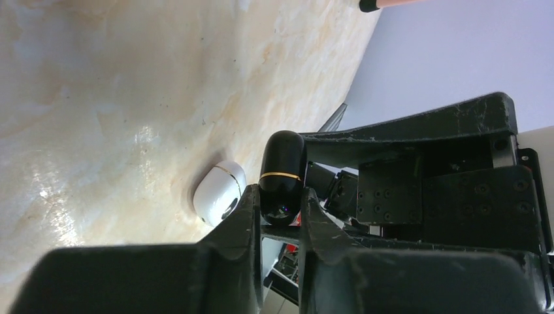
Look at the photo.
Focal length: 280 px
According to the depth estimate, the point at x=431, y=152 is 16.0 centimeters from the camera.
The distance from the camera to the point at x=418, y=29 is 64.3 centimeters.
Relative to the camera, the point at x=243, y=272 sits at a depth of 7.4 centimeters.
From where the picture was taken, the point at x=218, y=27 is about 13.8 centimeters away.
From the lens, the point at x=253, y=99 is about 21.6 centimeters away.
